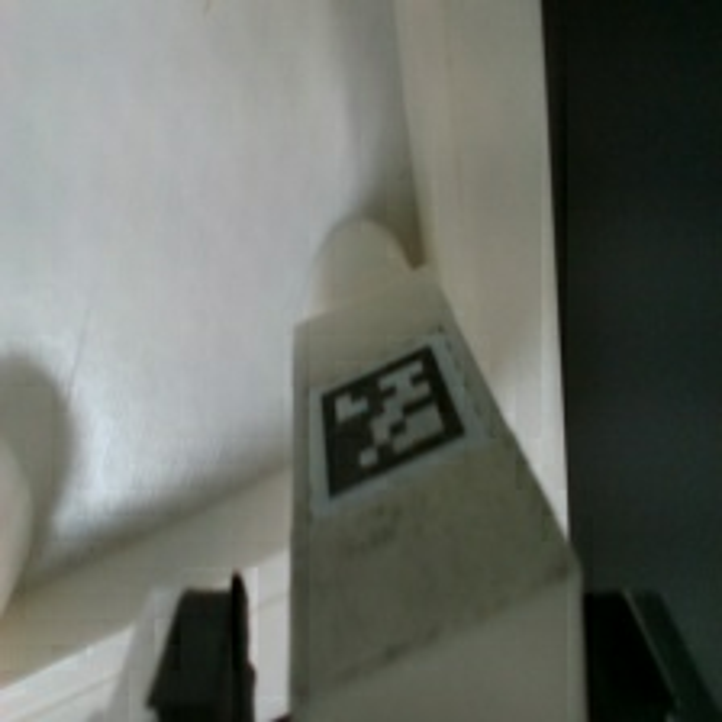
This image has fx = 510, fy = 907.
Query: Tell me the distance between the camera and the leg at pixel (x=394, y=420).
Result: Around 8.3cm.
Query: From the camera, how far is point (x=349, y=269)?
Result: Around 12.9cm.
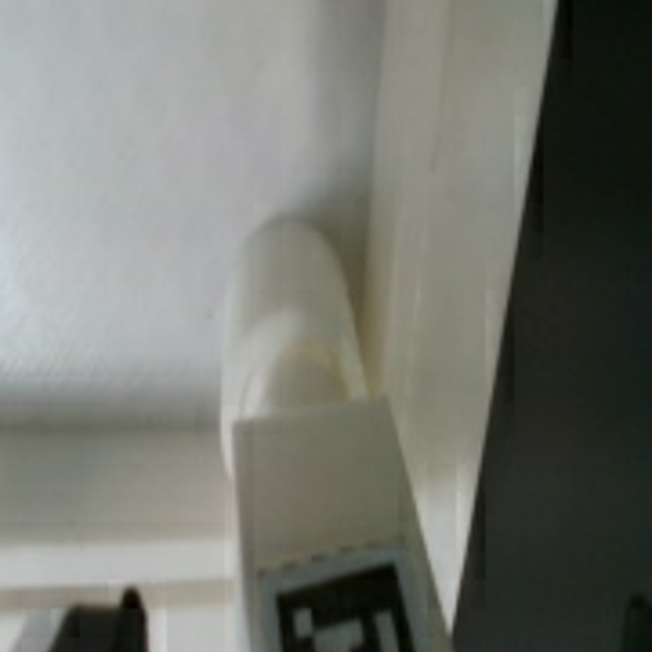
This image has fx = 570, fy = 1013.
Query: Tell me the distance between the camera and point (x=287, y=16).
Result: Around 14.0cm.
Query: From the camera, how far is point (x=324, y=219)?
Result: Around 15.9cm.
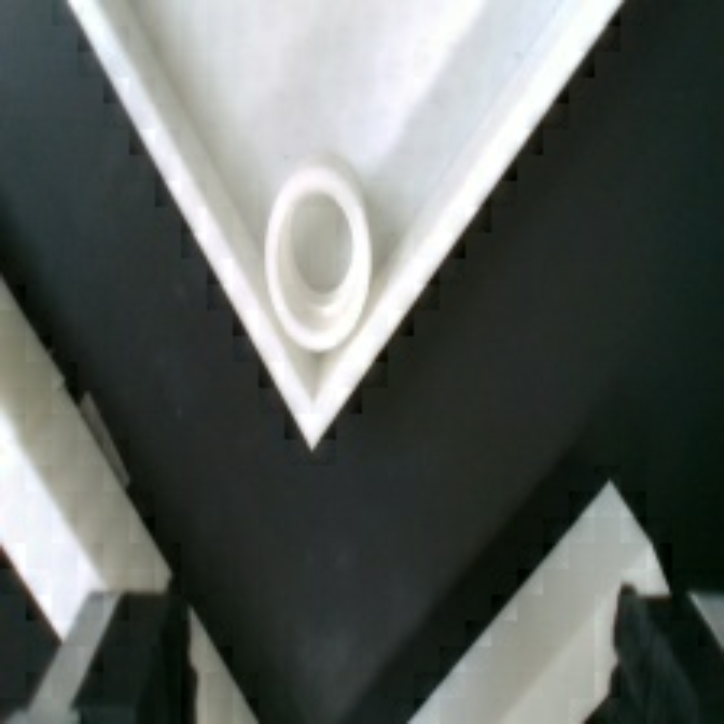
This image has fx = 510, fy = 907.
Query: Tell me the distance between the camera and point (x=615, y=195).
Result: Around 18.6cm.
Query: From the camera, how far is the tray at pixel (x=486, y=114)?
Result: Around 17.8cm.
